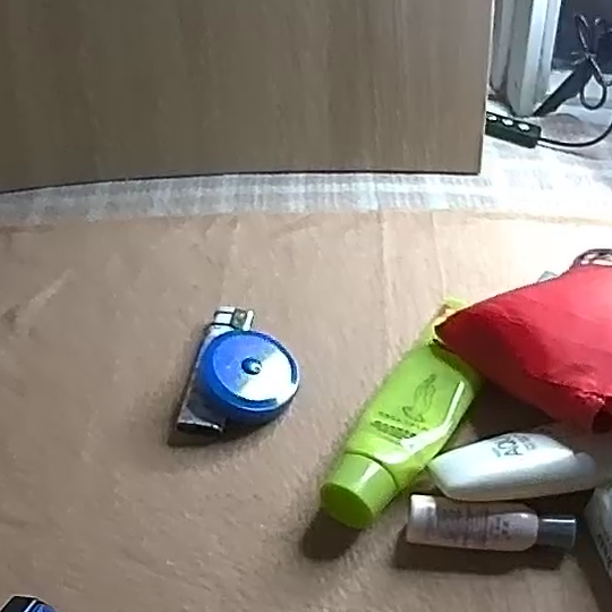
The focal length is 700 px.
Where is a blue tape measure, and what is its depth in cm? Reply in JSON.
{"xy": [247, 370], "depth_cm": 33.2}
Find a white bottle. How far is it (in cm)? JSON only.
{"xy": [550, 462], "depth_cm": 28.2}
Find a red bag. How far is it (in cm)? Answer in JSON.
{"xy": [580, 345], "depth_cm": 30.3}
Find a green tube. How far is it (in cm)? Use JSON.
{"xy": [410, 416], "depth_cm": 32.3}
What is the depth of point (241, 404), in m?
0.322
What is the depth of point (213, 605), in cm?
27.5
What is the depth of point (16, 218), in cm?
45.5
